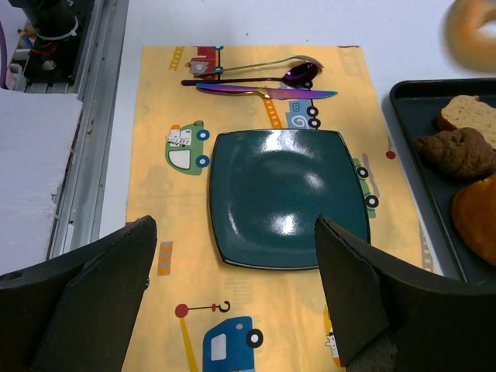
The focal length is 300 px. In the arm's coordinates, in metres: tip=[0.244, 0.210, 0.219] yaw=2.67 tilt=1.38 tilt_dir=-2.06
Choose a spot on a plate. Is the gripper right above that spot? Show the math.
Plate: pixel (276, 178)
Where the gripper would land: (226, 294)
Offset right in the image ≈ 0.056 m
Offset up in the image ≈ 0.136 m
Image right, in the arm's axes = (cos(yaw), sin(yaw)) = (cos(2.67), sin(2.67)) = (-0.891, 0.454)
Image up, in the arm's axes = (-sin(yaw), cos(yaw)) = (-0.454, -0.891)
Move = offset right × image right + offset up × image up = 0.056 × (-0.891, 0.454) + 0.136 × (-0.454, -0.891) = (-0.112, -0.096) m
Goal = tip + move = (0.244, 0.210) + (-0.112, -0.096) = (0.132, 0.114) m
Distance to move = √((-0.112)² + (-0.096)²) = 0.148 m
Lined up (within 0.02 m)? 0.148 ≥ 0.02, so no
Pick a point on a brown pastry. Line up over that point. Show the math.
Brown pastry: pixel (460, 153)
Where the gripper would land: (226, 294)
Offset right in the image ≈ 0.290 m
Offset up in the image ≈ 0.170 m
Image right, in the arm's axes = (cos(yaw), sin(yaw)) = (cos(2.67), sin(2.67)) = (-0.891, 0.454)
Image up, in the arm's axes = (-sin(yaw), cos(yaw)) = (-0.454, -0.891)
Move = offset right × image right + offset up × image up = 0.290 × (-0.891, 0.454) + 0.170 × (-0.454, -0.891) = (-0.336, -0.020) m
Goal = tip + move = (0.244, 0.210) + (-0.336, -0.020) = (-0.092, 0.190) m
Distance to move = √((-0.336)² + (-0.020)²) = 0.337 m
Lined up already (within 0.02 m)? 0.337 ≥ 0.02, so no
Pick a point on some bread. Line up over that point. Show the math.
Bread: pixel (474, 203)
Where the gripper would land: (226, 294)
Offset right in the image ≈ 0.288 m
Offset up in the image ≈ 0.102 m
Image right, in the arm's axes = (cos(yaw), sin(yaw)) = (cos(2.67), sin(2.67)) = (-0.891, 0.454)
Image up, in the arm's axes = (-sin(yaw), cos(yaw)) = (-0.454, -0.891)
Move = offset right × image right + offset up × image up = 0.288 × (-0.891, 0.454) + 0.102 × (-0.454, -0.891) = (-0.303, 0.040) m
Goal = tip + move = (0.244, 0.210) + (-0.303, 0.040) = (-0.059, 0.250) m
Distance to move = √((-0.303)² + 0.040²) = 0.306 m
Lined up already (within 0.02 m)? 0.306 ≥ 0.02, so no
